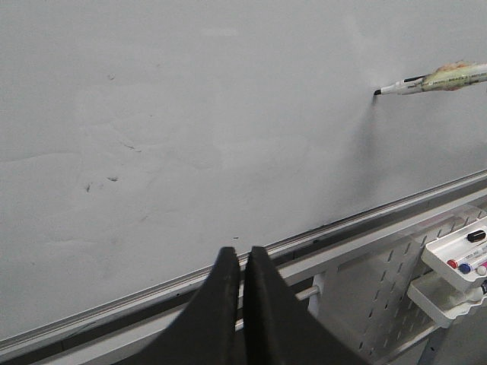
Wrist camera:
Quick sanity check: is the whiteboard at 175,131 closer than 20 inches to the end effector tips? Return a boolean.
true
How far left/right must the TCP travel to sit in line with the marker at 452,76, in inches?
7.3 inches right or so.
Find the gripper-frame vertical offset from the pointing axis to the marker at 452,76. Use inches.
Moving 1.2 inches up aligns it.
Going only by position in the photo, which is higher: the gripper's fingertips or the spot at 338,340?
The gripper's fingertips are higher in the photo.
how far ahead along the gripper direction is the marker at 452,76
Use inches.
Something like 9.4 inches.
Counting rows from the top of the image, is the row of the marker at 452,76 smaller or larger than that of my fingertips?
The row number is smaller for the marker at 452,76.
